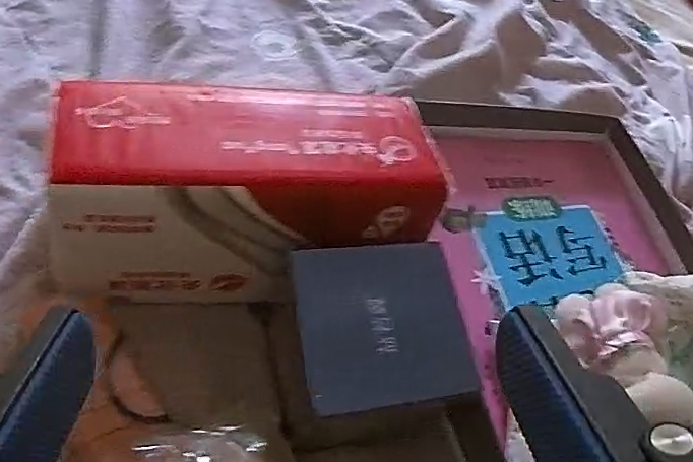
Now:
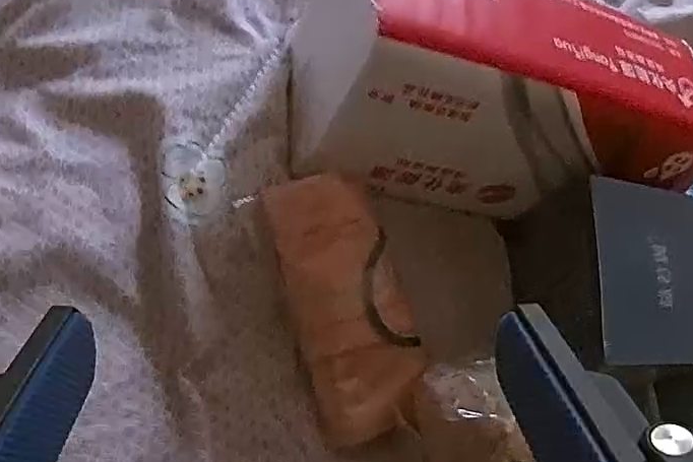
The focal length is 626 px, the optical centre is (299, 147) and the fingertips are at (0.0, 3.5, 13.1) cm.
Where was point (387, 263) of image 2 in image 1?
[126, 359]
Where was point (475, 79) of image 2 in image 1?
[144, 198]
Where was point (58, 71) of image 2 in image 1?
out of view
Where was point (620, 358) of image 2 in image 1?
[331, 409]
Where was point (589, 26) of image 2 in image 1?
[271, 119]
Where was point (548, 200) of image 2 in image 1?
[278, 279]
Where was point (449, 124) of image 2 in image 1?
[140, 237]
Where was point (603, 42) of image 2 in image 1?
[284, 130]
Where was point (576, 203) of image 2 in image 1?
[287, 278]
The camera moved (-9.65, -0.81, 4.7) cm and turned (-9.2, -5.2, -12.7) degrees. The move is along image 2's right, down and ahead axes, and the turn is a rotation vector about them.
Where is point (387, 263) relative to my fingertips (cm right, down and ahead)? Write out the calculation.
Same point in image 1: (126, 359)
Lens distortion: too large to triangulate
Depth ≈ 22.0 cm
Right of the camera ≈ 3.2 cm
Down from the camera ≈ 4.2 cm
Offset = (right, down, depth) - fingertips = (3.2, 4.2, 22.0) - (0.0, 3.5, 13.1) = (3.2, 0.7, 8.9) cm
Between the fingers? no
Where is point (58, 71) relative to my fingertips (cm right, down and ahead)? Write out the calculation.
Same point in image 1: out of view, so can't triangulate
Depth ≈ 22.7 cm
Right of the camera ≈ -9.3 cm
Down from the camera ≈ -2.9 cm
Offset = (right, down, depth) - fingertips = (-9.3, -2.9, 22.7) - (0.0, 3.5, 13.1) = (-9.3, -6.4, 9.6) cm
Between the fingers? no
